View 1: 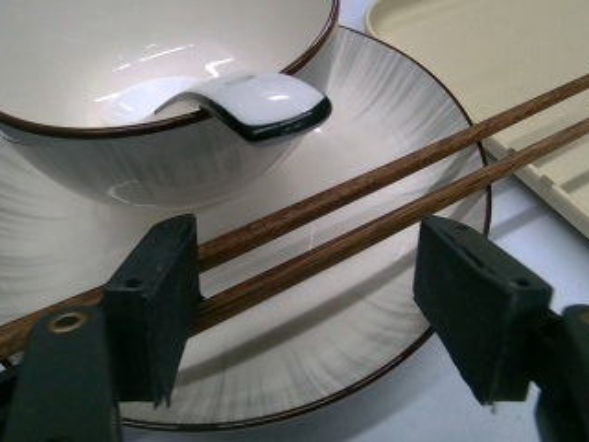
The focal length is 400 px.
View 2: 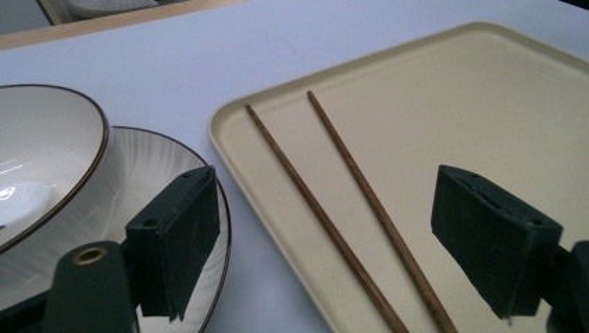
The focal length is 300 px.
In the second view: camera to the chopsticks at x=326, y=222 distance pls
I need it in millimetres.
Around 186 mm.

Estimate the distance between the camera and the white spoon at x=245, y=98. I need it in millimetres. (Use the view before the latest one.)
Around 70 mm.

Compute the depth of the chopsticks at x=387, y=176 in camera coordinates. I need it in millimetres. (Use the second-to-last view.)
Around 114 mm.

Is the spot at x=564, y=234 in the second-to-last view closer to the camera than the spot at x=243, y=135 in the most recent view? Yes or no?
Yes.

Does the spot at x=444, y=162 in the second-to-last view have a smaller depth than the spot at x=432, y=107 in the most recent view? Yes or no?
Yes.

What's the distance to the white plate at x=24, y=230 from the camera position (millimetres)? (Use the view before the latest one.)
Around 142 mm.

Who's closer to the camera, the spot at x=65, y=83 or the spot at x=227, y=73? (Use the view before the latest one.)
The spot at x=65, y=83.

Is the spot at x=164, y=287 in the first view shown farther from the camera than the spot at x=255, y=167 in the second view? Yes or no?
No.

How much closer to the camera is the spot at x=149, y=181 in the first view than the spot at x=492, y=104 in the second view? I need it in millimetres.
174 mm.

